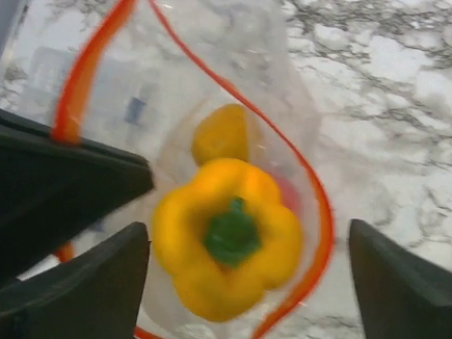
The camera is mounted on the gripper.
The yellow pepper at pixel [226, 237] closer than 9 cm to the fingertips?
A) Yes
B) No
A) Yes

